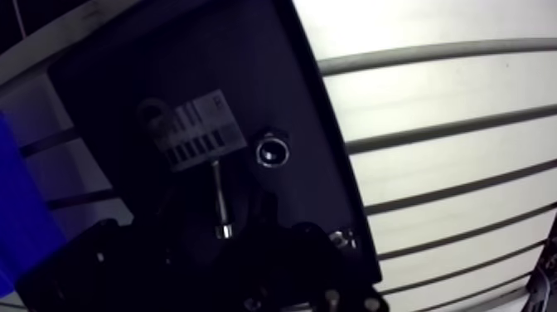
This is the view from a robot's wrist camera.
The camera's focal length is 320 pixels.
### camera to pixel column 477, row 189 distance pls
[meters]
0.202 m

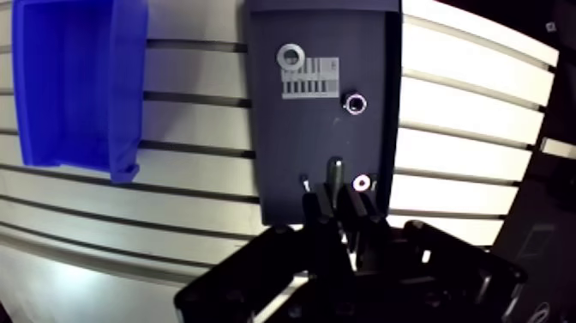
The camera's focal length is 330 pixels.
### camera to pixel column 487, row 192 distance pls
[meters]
0.339 m

